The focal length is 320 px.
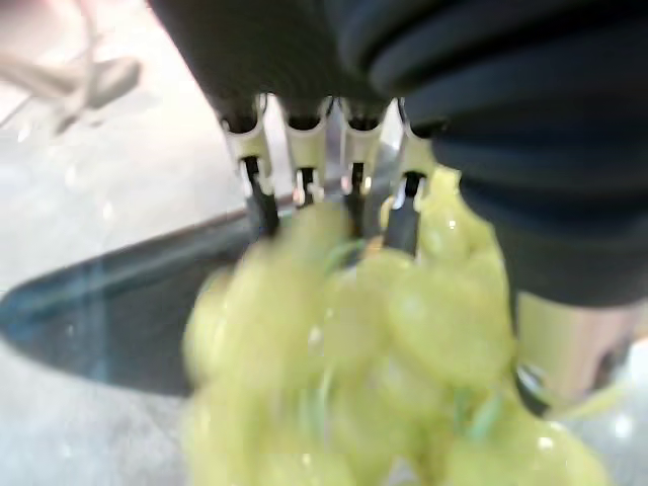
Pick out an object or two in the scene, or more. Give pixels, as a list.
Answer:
- grapes (375, 354)

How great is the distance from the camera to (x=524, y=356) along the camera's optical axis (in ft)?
0.274

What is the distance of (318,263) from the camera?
0.119 metres

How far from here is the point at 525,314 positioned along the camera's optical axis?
0.073 metres

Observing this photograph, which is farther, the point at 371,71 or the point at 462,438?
the point at 462,438

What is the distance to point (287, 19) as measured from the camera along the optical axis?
61mm

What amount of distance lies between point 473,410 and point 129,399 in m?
0.171

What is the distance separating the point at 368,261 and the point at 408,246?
20 mm

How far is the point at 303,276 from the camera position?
0.383 ft

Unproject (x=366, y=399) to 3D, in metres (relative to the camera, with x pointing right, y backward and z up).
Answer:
(0.011, -0.100, -0.043)

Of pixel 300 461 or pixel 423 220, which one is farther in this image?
pixel 423 220

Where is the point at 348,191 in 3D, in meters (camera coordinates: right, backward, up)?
(0.009, -0.148, 0.033)

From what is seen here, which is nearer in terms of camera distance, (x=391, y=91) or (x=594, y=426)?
(x=391, y=91)

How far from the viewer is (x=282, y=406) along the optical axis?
3.95 inches

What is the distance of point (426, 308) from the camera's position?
102mm

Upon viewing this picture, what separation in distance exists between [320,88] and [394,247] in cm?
6.1

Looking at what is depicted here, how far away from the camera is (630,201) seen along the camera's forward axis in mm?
43

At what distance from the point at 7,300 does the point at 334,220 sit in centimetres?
23.9
